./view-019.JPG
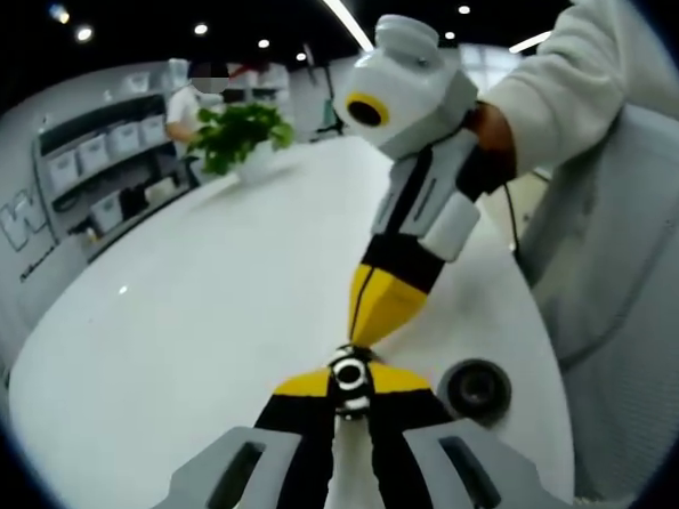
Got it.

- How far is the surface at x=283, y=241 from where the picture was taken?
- 323 mm.
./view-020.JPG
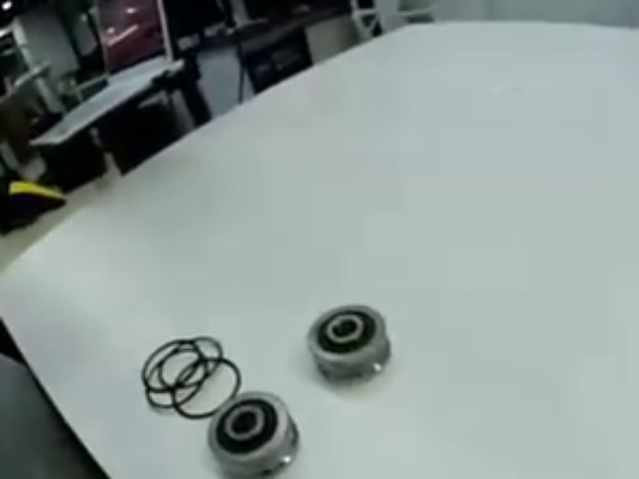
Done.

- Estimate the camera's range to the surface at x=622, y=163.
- 325 mm.
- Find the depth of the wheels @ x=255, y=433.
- 186 mm.
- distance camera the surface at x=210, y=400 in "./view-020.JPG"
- 235 mm.
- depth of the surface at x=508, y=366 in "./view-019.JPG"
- 115 mm.
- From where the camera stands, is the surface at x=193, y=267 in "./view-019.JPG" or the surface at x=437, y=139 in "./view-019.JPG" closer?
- The surface at x=437, y=139 in "./view-019.JPG".
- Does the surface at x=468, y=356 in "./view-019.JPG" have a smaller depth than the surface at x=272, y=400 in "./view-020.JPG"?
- Yep.
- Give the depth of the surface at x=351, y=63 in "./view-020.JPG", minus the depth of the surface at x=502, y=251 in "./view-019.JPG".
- 647 mm.
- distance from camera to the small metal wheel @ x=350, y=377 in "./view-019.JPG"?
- 125 mm.
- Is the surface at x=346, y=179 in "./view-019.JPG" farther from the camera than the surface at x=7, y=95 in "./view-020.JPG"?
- Nope.
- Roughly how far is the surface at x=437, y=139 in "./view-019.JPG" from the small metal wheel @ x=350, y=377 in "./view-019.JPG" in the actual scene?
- 146 mm.
